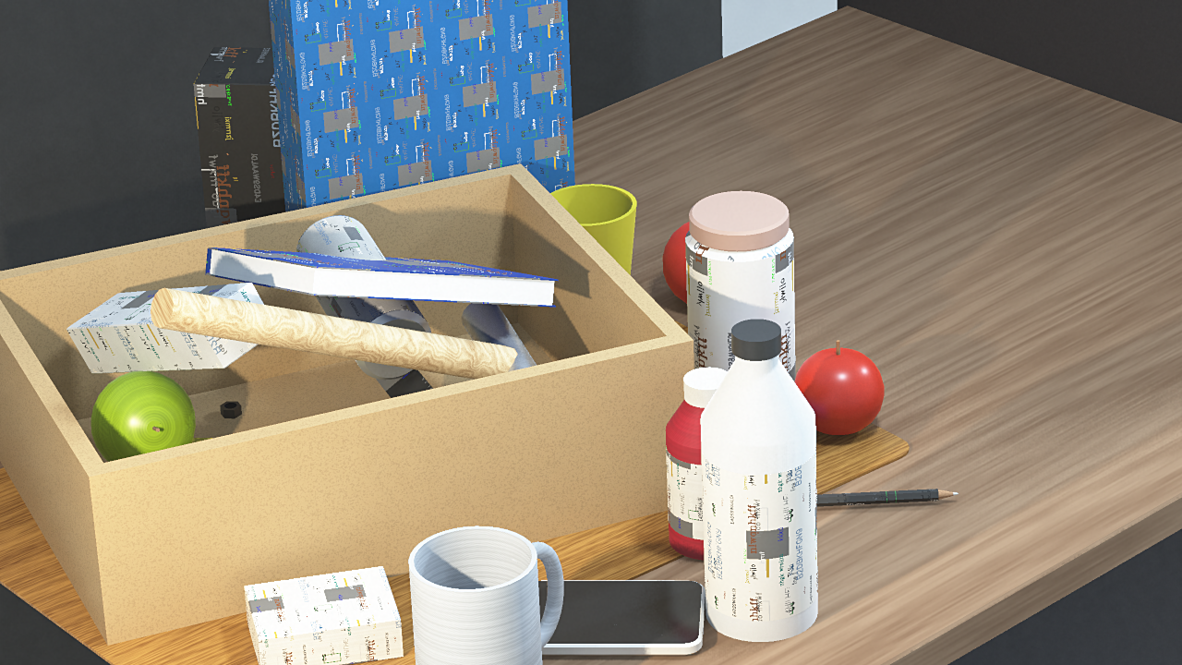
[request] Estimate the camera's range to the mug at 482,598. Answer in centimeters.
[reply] 224 centimetres
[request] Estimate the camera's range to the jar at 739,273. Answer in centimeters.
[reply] 258 centimetres
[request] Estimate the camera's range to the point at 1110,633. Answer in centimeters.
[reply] 330 centimetres
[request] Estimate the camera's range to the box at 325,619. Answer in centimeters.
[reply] 236 centimetres
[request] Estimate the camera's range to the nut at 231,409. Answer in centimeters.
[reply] 265 centimetres
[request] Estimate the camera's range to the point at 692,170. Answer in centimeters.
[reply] 299 centimetres
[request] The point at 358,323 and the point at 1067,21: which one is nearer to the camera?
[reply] the point at 358,323
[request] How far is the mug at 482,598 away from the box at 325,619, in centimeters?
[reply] 16 centimetres
